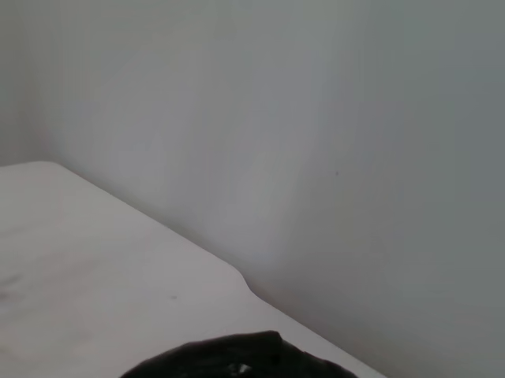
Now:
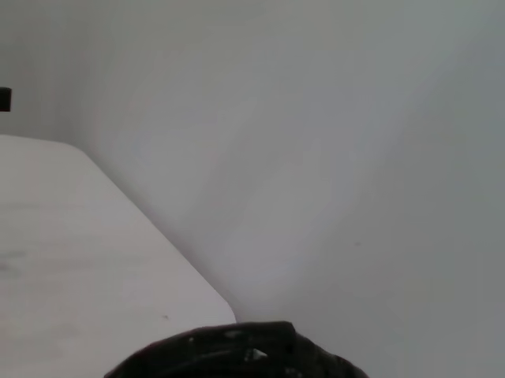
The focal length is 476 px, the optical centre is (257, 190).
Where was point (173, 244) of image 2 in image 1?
[168, 225]
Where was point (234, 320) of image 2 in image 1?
[243, 282]
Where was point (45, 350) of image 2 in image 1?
[62, 363]
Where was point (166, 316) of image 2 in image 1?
[174, 296]
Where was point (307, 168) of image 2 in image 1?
[266, 114]
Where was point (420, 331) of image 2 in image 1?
[415, 238]
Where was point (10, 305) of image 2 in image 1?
[18, 331]
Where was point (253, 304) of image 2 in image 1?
[257, 259]
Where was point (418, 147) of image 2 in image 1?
[364, 59]
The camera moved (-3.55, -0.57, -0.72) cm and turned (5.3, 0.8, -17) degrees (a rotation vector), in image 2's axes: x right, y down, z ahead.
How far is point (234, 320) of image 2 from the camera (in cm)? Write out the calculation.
Match in image 1: (243, 282)
Lens distortion: small
With the camera's turn undone = (243, 282) rotated by (-5.3, -0.8, 17) degrees = (203, 319)
Shift in x = 203 - 234 = -31 px
Pixels from centre = 203 - 257 = -54 px
Depth = (focal length * move right - pixels from centre * move ahead) / shift = (476 * (-3.55) - (-54) * (-0.72)) / (-31) = (-1689.8 - 38.88) / (-31) = -1728.68 / (-31) = 55.8 cm
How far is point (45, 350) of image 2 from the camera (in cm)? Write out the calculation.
Match in image 1: (62, 363)
Lens distortion: small
With the camera's turn undone = (62, 363) rotated by (-5.3, -0.8, 17) degrees = (-3, 346)
Shift in x = -3 - 45 = -48 px
Pixels from centre = -3 - 257 = -260 px
Depth = (focal length * move right - pixels from centre * move ahead) / shift = (476 * (-3.55) - (-260) * (-0.72)) / (-48) = (-1689.8 - 187.2) / (-48) = -1877 / (-48) = 39.1 cm
